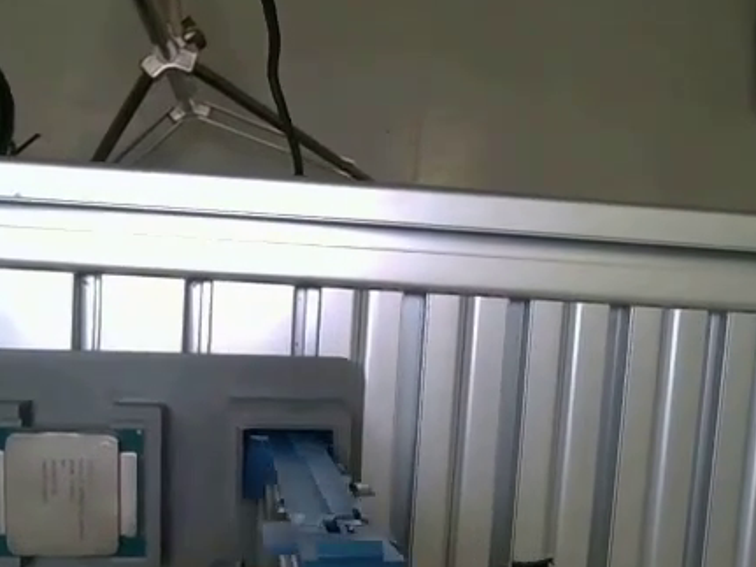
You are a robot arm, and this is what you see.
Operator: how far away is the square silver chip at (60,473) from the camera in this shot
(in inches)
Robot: roughly 9.2 inches
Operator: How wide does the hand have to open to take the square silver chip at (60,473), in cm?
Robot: roughly 3.7 centimetres
